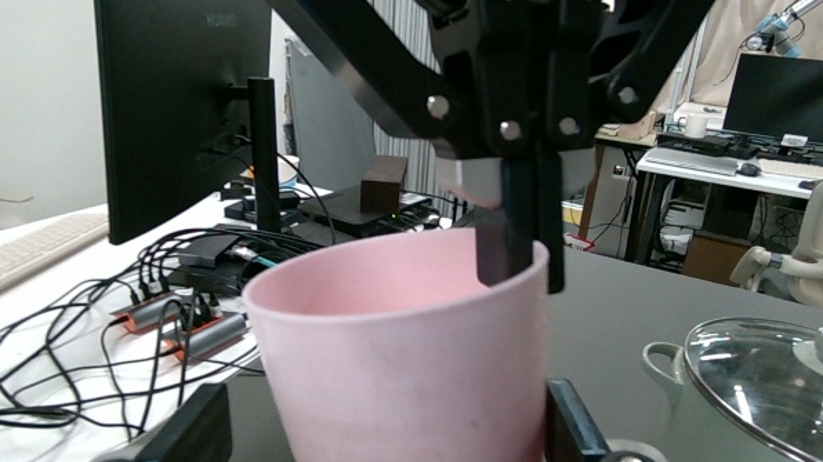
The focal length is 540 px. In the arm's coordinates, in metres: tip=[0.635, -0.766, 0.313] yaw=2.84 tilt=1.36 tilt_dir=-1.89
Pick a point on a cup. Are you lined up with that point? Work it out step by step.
Cup: at (403, 388)
Where the gripper would land if lowered straight down: (387, 414)
Error right in the picture ~ 0.004 m
Error up in the picture ~ -0.046 m (as if seen from straight overhead; perspective puts the point's pixel above the landing spot)
Picture right, in the arm's axes = (cos(yaw), sin(yaw)) = (cos(2.84), sin(2.84)) = (-0.955, 0.297)
Picture up, in the arm's axes = (-sin(yaw), cos(yaw)) = (-0.297, -0.955)
Move = error right * picture right + error up * picture up = 0.004 * (-0.955, 0.297) + (-0.046) * (-0.297, -0.955) = (0.010, 0.045) m
Goal = tip + move = (0.635, -0.766) + (0.010, 0.045) = (0.645, -0.721) m
Distance to move = sqrt(0.010**2 + 0.045**2) = 0.046 m
Lined up (within 0.02 m)? 0.046 >= 0.02, so no
